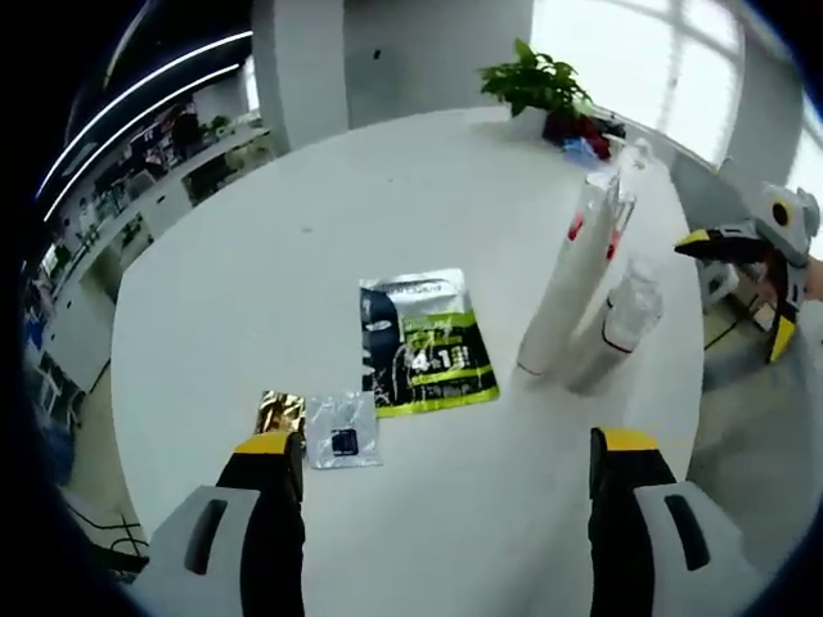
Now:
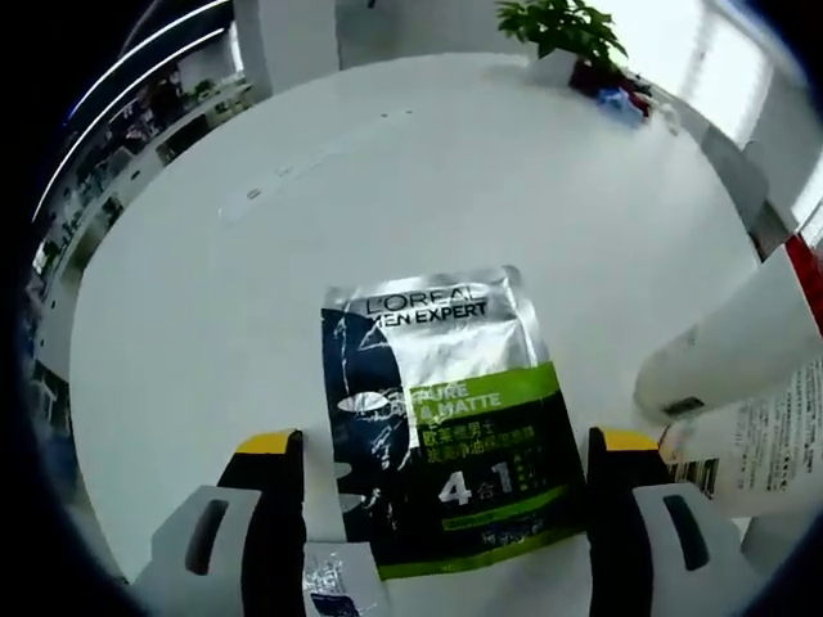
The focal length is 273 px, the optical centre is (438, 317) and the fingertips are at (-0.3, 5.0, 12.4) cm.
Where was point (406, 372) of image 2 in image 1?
[400, 312]
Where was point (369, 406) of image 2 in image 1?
[382, 327]
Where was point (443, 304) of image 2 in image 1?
[419, 286]
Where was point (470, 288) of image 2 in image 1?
[433, 280]
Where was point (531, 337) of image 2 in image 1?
[464, 301]
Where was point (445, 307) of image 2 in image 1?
[421, 288]
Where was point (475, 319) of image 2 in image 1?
[435, 292]
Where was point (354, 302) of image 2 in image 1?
[376, 286]
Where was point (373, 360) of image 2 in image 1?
[385, 307]
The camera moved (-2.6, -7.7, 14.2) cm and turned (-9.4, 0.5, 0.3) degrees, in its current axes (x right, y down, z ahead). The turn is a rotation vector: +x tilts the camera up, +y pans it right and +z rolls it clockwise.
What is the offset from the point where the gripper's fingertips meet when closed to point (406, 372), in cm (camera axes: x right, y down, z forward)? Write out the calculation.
Match in image 1: (400, 312)
Lens distortion: small
With the camera's turn undone = (400, 312) rotated by (9.4, -0.5, -0.3) degrees = (397, 267)
Parallax in y = 267 − 372 = -105 px
Pixels from centre = 267 − 317 = -50 px
Depth = (focal length × move down − pixels from centre × move ahead) ÷ parallax = (273 × (-7.7) − (-50) × 14.2) ÷ (-105) = (-2102.1 − (-710)) ÷ (-105) = -1392.1 ÷ (-105) = 13.3 cm
Right of the camera = (x − centre x) × depth ÷ focal length = (406 − 438) × 13.3 ÷ 273 = -1.6 cm
Down from the camera = (y − centre y) × depth ÷ focal length = (372 − 317) × 13.3 ÷ 273 = 2.7 cm
Offset = (right, down, depth) − fingertips = (-1.6, 2.7, 13.3) − (-0.3, 5.0, 12.4) = (-1.3, -2.3, 0.9) cm
Would the fingertips close on that exact spot? no
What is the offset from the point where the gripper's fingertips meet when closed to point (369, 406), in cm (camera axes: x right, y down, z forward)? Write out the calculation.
Match in image 1: (382, 327)
Lens distortion: small
With the camera's turn undone = (382, 327) rotated by (9.4, -0.5, -0.3) degrees = (379, 282)
Parallax in y = 282 − 406 = -124 px
Pixels from centre = 282 − 317 = -35 px
Depth = (focal length × move down − pixels from centre × move ahead) ÷ parallax = (273 × (-7.7) − (-35) × 14.2) ÷ (-124) = (-2102.1 − (-497)) ÷ (-124) = -1605.1 ÷ (-124) = 12.9 cm
Right of the camera ≈ -3.4 cm
Down from the camera ≈ 4.5 cm
Offset = (right, down, depth) − fingertips = (-3.4, 4.5, 12.9) − (-0.3, 5.0, 12.4) = (-3.1, -0.5, 0.5) cm
Would the fingertips close on that exact spot? maybe
